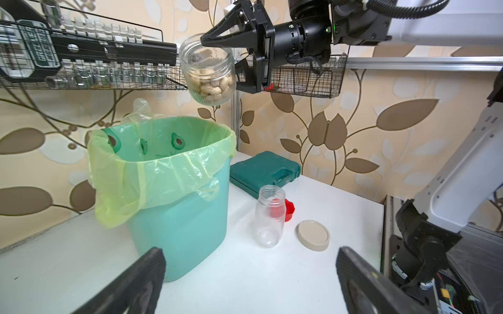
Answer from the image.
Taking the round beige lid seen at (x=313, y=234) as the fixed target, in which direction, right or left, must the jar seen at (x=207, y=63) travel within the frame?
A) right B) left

A)

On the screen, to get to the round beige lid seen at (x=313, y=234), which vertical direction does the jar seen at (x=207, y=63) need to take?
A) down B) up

A)

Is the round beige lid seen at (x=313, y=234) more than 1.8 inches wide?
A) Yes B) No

A)

